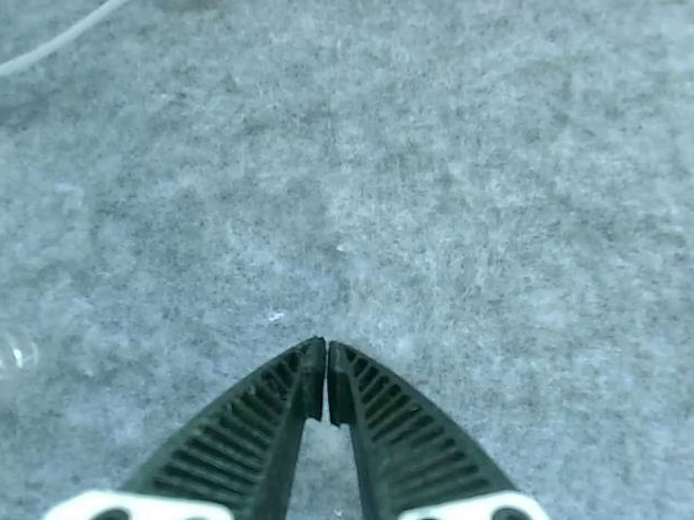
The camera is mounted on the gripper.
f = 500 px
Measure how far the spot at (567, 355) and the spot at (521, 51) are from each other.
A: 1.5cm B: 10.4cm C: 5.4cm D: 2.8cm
B
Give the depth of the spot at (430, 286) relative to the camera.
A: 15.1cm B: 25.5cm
A
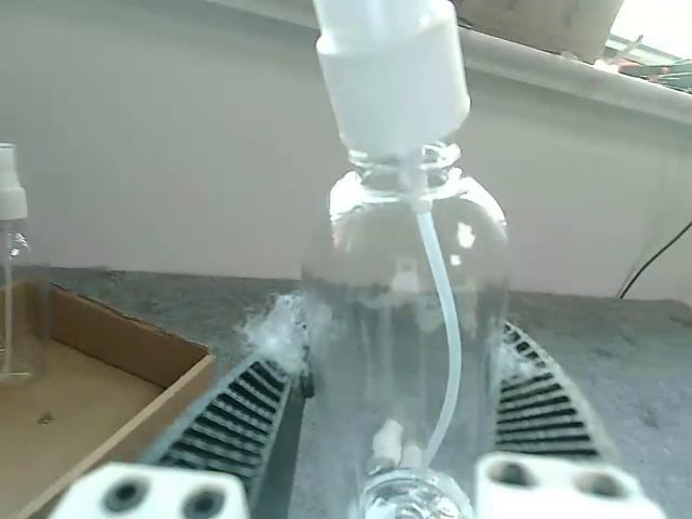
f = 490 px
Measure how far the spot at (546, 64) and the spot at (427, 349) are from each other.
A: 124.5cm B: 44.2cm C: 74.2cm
B
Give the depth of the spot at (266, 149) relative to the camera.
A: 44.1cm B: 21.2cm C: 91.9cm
A
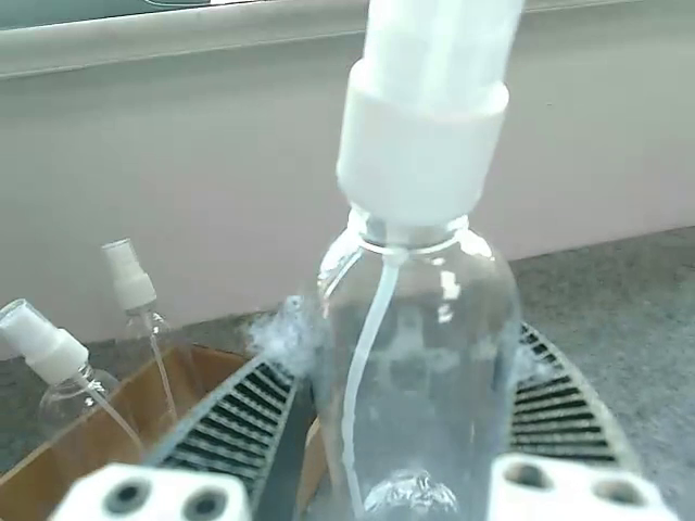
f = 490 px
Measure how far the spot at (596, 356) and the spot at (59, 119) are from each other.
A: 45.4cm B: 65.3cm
A
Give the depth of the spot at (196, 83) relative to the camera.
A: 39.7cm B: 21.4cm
A
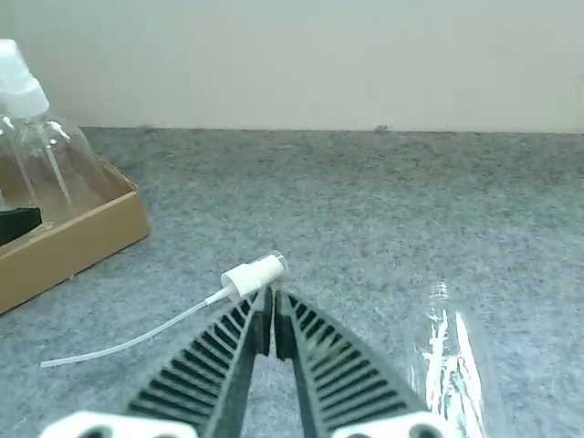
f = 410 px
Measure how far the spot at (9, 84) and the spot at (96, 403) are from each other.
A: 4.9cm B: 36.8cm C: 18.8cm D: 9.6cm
C
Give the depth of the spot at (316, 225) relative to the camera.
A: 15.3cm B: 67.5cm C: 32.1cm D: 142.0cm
C
